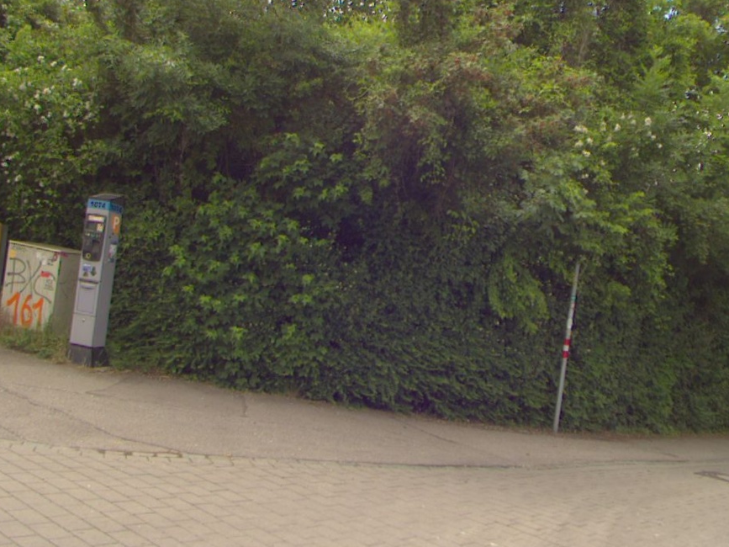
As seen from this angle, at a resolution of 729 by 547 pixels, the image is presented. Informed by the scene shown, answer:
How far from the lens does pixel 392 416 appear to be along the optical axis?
10157 mm

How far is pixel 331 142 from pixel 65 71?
330 centimetres

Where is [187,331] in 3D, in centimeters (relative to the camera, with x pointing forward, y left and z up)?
(967, 204, -65)

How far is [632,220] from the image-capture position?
1152cm

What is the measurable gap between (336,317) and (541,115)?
10.7ft

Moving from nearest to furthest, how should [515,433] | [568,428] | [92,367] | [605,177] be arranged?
[92,367], [515,433], [605,177], [568,428]

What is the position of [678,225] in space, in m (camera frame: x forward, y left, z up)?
(13.56, -5.21, 0.75)

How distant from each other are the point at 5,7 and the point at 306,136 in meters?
6.51

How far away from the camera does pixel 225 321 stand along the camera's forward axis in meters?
9.60

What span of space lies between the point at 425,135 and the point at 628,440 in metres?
6.70

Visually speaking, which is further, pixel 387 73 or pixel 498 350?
pixel 498 350

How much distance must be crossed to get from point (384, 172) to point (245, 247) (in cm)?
200

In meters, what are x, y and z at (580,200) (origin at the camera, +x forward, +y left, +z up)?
(11.20, -2.96, 0.96)

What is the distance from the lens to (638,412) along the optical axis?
14412mm

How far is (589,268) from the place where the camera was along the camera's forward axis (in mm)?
11866

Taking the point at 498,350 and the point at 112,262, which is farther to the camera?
the point at 498,350

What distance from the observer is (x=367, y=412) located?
9.94 meters

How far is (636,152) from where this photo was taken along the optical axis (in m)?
11.8

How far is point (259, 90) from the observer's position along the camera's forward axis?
30.7 ft

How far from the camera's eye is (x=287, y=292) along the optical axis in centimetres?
983

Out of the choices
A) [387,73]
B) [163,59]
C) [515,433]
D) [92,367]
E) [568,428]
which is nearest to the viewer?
[163,59]

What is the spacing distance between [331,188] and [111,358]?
322 cm
